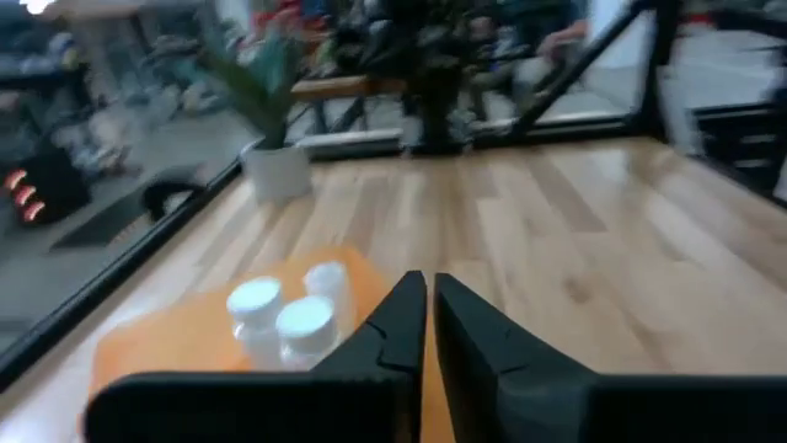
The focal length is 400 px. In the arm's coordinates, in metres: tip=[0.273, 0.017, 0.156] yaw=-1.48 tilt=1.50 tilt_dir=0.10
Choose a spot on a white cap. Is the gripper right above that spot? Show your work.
White cap: at (308, 331)
Spot straight below the gripper: below the picture
Offset right in the picture ≈ -0.068 m
Offset up in the picture ≈ 0.087 m
Picture right, in the arm's axes = (cos(yaw), sin(yaw)) = (cos(-1.48), sin(-1.48)) = (0.091, -0.996)
Picture up, in the arm's axes = (-sin(yaw), cos(yaw)) = (0.996, 0.091)
Move = offset right × picture right + offset up × picture up = -0.068 × (0.091, -0.996) + 0.087 × (0.996, 0.091) = (0.080, 0.076) m
New position = tip + move = (0.273, 0.017) + (0.080, 0.076) = (0.353, 0.093) m
Distance to move = √(0.080² + 0.076²) = 0.110 m
Lined up (within 0.02 m)? 0.110 ≥ 0.02, so no
